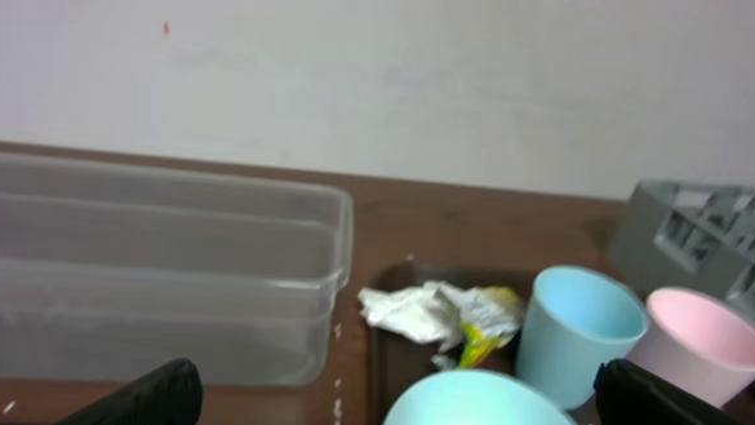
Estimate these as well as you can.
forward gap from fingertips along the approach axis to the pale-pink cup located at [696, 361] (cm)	12.7
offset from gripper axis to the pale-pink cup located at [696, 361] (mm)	right by 184, down by 113
